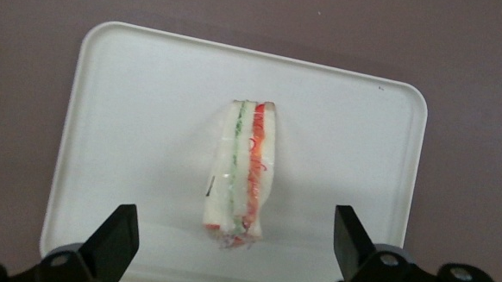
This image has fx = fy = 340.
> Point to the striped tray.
Not in this picture
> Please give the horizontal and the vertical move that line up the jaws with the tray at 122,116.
Left by 0.135m, up by 0.006m
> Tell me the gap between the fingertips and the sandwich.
Around 0.158m
